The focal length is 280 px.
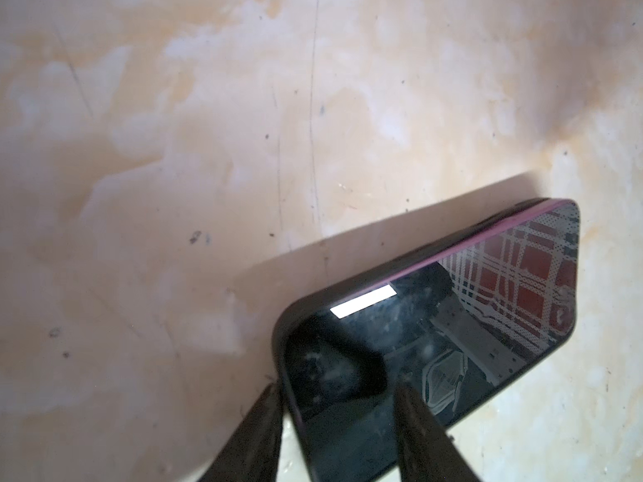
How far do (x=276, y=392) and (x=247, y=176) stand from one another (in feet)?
0.21

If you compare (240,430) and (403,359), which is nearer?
(240,430)

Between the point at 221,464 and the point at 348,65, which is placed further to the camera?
the point at 348,65

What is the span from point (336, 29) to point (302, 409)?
0.12 m

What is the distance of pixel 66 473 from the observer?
0.08 metres

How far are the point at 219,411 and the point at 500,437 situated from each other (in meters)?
0.14

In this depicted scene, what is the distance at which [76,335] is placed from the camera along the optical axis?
0.264 ft

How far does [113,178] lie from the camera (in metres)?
0.08

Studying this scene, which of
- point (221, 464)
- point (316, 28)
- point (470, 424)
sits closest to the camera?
point (221, 464)

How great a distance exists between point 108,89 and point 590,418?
0.927 feet

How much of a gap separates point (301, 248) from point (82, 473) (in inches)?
3.37

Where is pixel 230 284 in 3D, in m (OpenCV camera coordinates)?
(-0.029, 0.013, 0.093)

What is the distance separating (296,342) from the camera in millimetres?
89

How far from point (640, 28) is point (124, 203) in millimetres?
284

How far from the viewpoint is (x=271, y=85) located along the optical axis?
0.09 meters

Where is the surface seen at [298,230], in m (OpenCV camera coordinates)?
(-0.008, -0.004, 0.098)

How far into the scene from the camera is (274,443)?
88 millimetres

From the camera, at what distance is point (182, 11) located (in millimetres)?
83

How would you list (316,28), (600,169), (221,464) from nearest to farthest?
(221,464), (316,28), (600,169)

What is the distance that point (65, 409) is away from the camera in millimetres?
81

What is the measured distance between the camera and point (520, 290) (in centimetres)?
12.2

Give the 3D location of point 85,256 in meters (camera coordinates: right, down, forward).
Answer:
(-0.064, 0.004, 0.080)

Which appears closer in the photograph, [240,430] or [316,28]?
[240,430]
